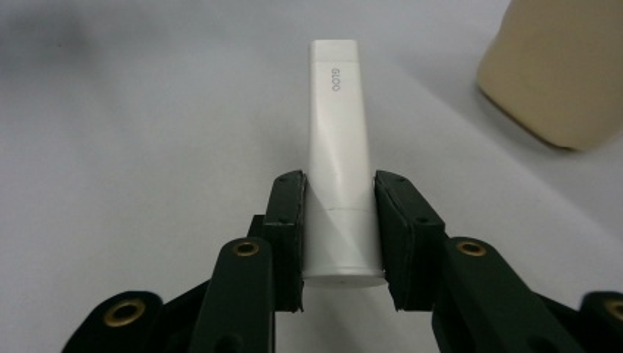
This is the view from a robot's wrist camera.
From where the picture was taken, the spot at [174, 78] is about 20.8 cm away.
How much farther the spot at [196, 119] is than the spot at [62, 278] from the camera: 5.6 cm.
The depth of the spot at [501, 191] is 16.4 cm.
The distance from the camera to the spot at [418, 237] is 6.6 cm.
